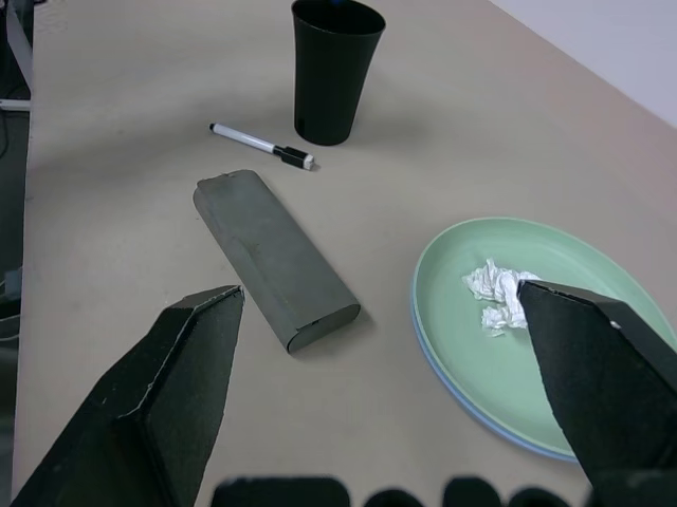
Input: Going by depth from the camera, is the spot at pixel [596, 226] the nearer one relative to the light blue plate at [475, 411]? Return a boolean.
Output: False
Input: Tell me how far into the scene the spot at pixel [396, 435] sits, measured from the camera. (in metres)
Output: ~0.250m.
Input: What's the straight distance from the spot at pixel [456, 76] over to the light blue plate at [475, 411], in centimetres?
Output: ~47.0cm.
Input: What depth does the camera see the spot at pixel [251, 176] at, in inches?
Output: ~13.4in.
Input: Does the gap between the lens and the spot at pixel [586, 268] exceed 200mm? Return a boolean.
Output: True
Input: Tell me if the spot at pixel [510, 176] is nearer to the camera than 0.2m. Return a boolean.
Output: False
